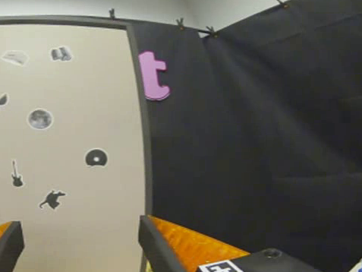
distance the spot at (212, 173) to the shut pale cabinet door near (48, 160) (centimeters) = 108
farther from camera (the spot at (276, 234) vs the spot at (61, 53)) = spot at (276, 234)
the spot at (98, 191) observed depth (centimeters) = 42
the shut pale cabinet door near (48, 160) z distance from camera (centimeters) = 37
